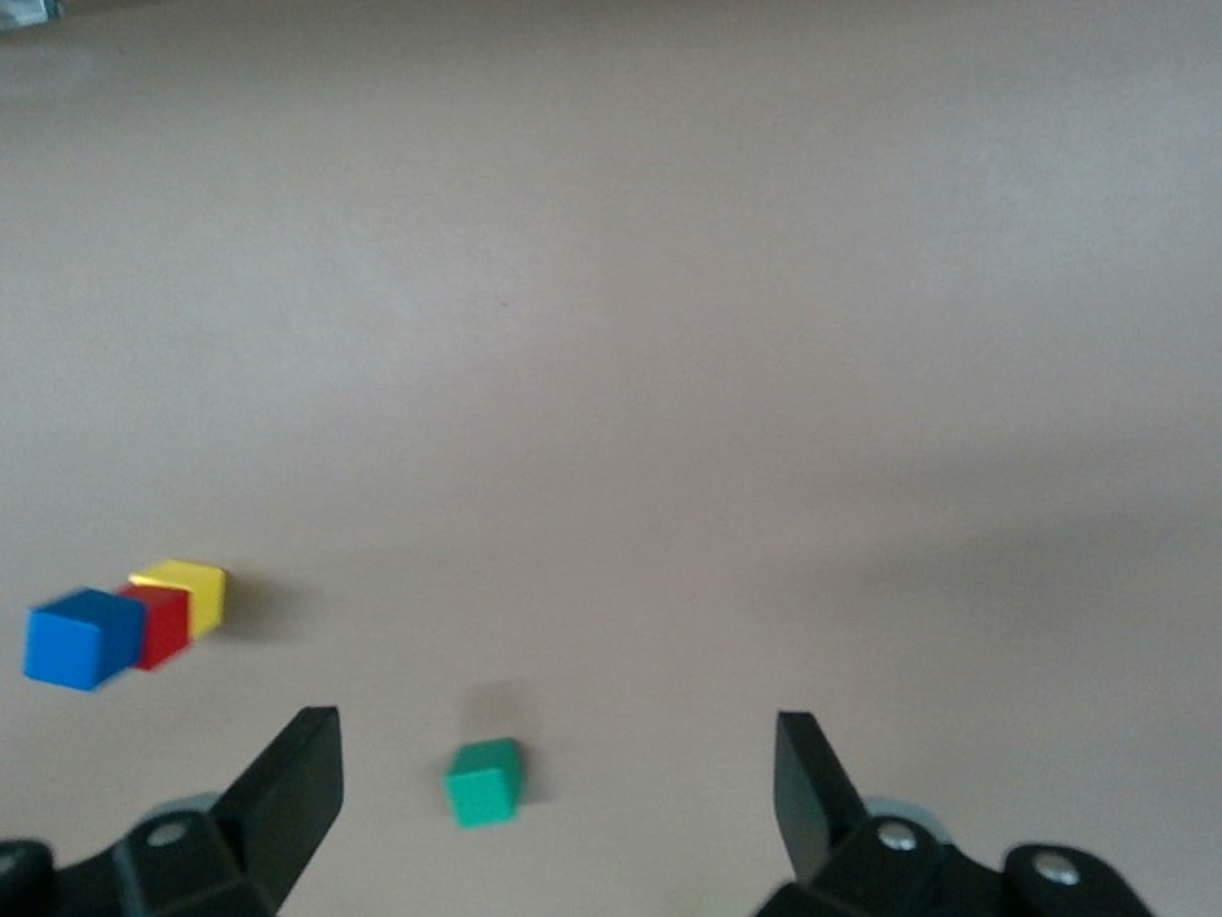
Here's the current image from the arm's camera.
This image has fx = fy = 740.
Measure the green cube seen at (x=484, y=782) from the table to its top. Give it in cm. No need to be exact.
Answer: 5cm.
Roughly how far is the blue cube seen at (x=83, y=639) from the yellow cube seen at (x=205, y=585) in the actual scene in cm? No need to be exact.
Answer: 12cm.
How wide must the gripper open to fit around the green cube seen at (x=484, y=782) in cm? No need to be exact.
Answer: 6cm.
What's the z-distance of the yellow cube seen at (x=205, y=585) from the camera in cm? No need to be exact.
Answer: 61cm.
